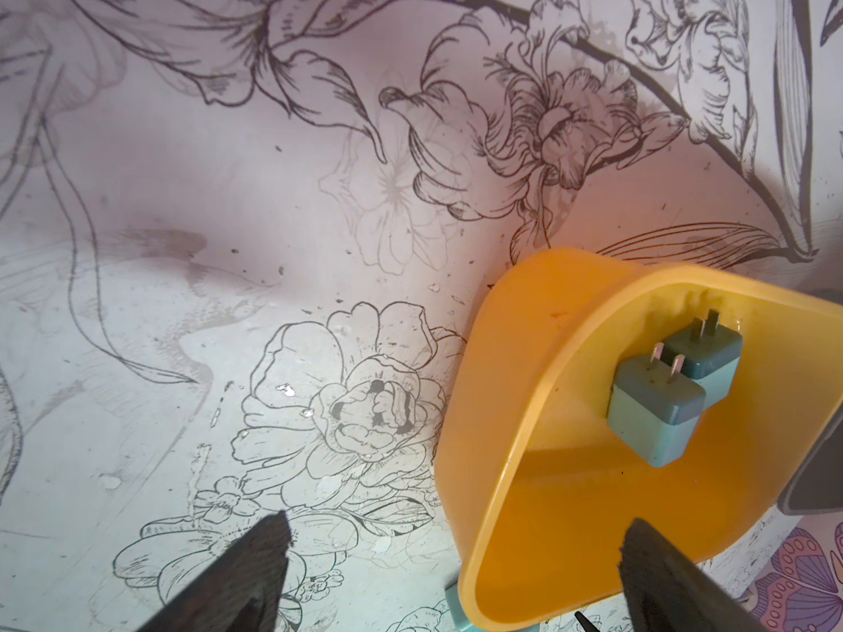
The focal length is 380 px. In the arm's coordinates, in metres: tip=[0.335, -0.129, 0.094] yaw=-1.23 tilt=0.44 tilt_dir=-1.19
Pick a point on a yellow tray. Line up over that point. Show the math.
Yellow tray: at (543, 485)
Where the gripper would land: (375, 371)
Gap right in the picture ≈ 0.094 m
Gap up in the picture ≈ -0.098 m
Picture right, in the arm's axes = (cos(yaw), sin(yaw)) = (cos(-1.23), sin(-1.23)) = (0.334, -0.942)
Picture up, in the arm's axes = (-sin(yaw), cos(yaw)) = (0.942, 0.334)
Move = gap right × picture right + gap up × picture up = 0.094 × (0.334, -0.942) + (-0.098) × (0.942, 0.334) = (-0.061, -0.121) m
New position = tip + move = (0.335, -0.129) + (-0.061, -0.121) = (0.274, -0.250) m
Distance to move = √((-0.061)² + (-0.121)²) = 0.136 m
Lined up before the move (within 0.02 m)? 0.136 ≥ 0.02, so no
